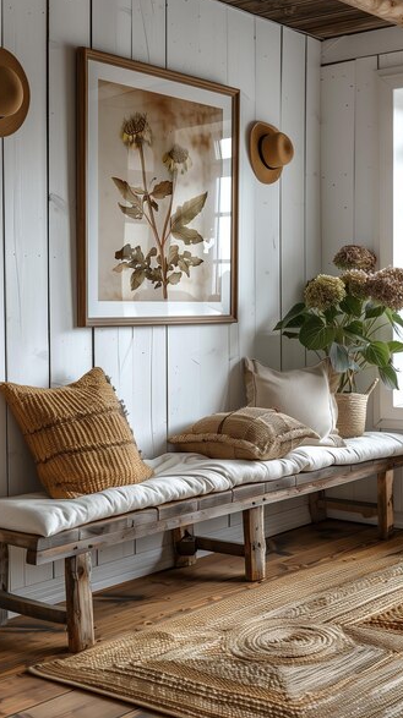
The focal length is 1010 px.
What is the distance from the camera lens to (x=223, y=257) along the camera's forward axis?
451cm

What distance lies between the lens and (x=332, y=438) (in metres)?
4.52

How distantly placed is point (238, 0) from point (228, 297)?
4.30 ft

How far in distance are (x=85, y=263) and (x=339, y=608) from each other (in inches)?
62.0

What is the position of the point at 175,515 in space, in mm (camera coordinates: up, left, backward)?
(-551, 90, -3550)

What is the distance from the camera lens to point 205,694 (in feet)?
9.39

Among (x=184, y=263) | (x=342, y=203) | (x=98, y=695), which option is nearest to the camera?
(x=98, y=695)

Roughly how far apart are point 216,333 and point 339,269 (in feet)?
3.11

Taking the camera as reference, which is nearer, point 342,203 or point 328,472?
point 328,472

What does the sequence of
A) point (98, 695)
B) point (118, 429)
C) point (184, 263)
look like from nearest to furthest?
point (98, 695)
point (118, 429)
point (184, 263)

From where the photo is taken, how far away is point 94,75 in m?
3.82

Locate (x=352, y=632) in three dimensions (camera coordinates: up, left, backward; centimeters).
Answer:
(-91, -50, -335)

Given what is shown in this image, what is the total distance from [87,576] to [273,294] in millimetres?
2040

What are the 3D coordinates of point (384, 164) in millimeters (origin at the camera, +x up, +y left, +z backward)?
(951, -891, -4933)

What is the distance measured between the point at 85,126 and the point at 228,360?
1329 millimetres

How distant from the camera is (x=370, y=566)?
13.9ft

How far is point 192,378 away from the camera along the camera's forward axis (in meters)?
4.39

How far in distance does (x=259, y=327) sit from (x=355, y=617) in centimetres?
167

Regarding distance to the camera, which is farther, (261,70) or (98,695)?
(261,70)

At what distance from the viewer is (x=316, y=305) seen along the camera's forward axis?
4.59 meters

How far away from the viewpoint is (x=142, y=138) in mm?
4041

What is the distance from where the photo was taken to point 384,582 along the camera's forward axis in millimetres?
3950

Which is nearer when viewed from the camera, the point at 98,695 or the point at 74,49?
the point at 98,695
